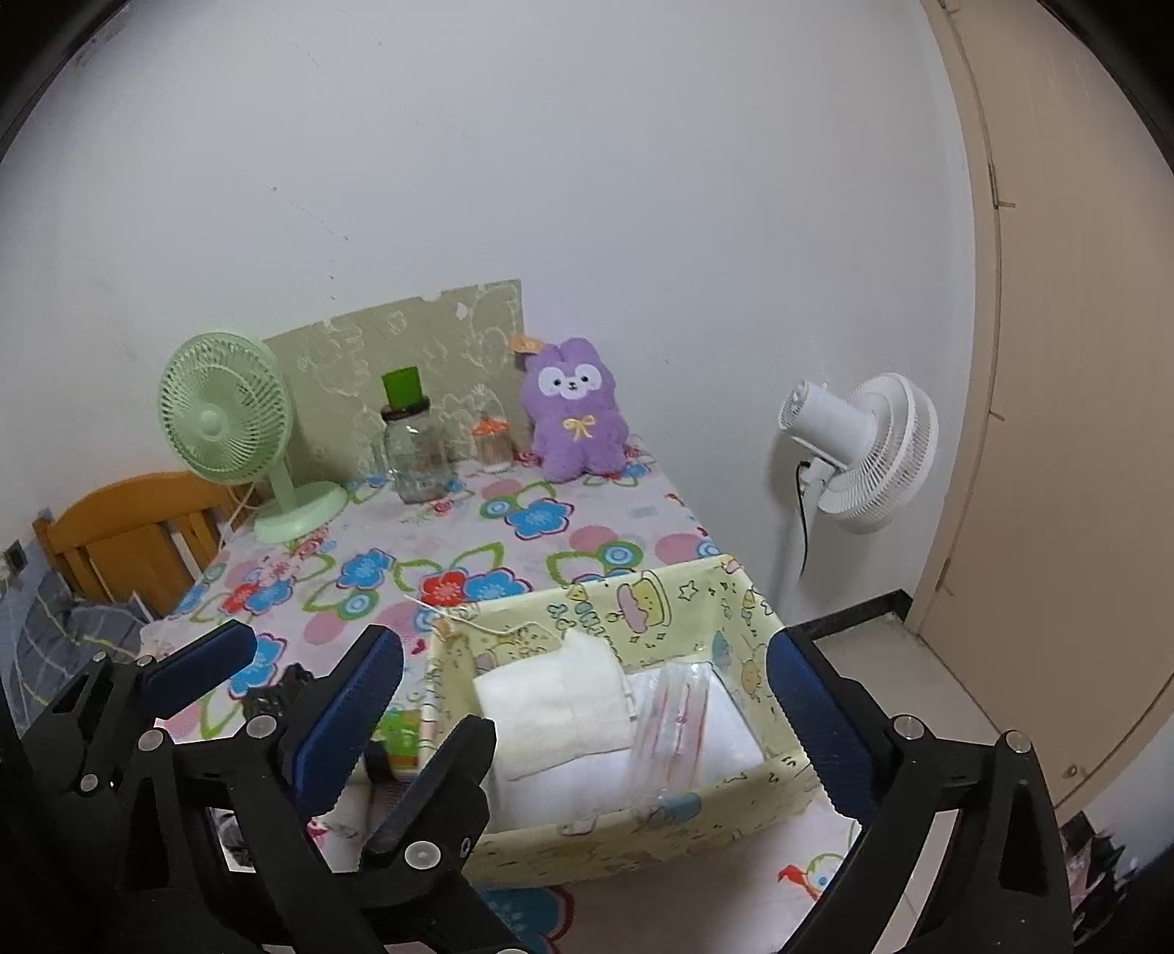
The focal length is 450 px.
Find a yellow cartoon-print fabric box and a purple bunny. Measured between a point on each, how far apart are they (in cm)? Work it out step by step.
Yellow cartoon-print fabric box: pixel (698, 610), depth ≈ 29.9 cm
Purple bunny: pixel (569, 389), depth ≈ 62.7 cm
Difference across the image ≈ 25.6 cm
Depth difference = 62.7 - 29.9 = 32.8 cm
Distance = √(difference across the image² + depth difference²) = √(25.6² + 32.8²) = 41.6 cm
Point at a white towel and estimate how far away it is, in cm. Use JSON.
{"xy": [560, 707], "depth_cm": 24.9}
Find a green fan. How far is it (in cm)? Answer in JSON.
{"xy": [226, 405], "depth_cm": 42.3}
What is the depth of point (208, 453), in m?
0.44
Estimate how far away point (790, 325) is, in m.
0.73
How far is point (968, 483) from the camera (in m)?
0.85
